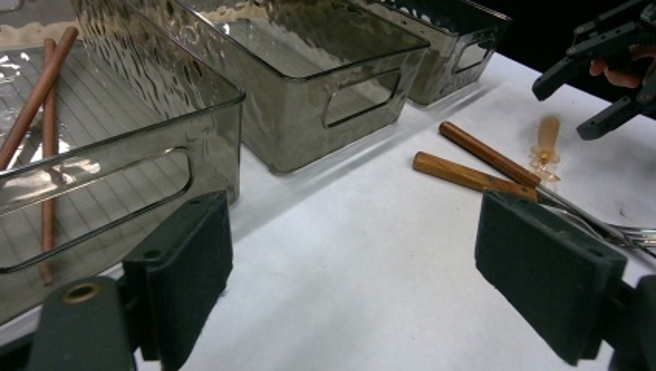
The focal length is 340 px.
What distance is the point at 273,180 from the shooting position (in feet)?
0.776

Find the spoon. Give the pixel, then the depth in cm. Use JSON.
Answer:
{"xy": [548, 142], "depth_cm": 33.0}

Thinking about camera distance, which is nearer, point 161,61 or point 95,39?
point 161,61

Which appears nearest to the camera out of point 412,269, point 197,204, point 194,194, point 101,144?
point 197,204

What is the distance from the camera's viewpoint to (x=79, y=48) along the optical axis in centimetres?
30.5

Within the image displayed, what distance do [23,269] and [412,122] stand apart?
0.979ft

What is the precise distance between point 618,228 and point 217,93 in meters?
0.316

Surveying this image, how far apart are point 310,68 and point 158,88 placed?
0.172 m

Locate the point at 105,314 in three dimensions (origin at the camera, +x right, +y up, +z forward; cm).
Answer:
(-3.6, -2.1, 5.4)

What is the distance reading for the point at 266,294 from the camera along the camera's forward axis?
0.176m

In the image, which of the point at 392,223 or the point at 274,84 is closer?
the point at 274,84

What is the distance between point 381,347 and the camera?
6.60 inches

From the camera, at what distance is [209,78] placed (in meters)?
0.183

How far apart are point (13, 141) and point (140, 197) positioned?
0.266ft

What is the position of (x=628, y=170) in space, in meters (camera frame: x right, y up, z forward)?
(0.310, 0.016, 0.344)

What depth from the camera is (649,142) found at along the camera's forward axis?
401mm

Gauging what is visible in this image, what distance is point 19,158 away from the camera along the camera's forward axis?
20.4 centimetres

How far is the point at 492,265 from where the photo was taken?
92 millimetres
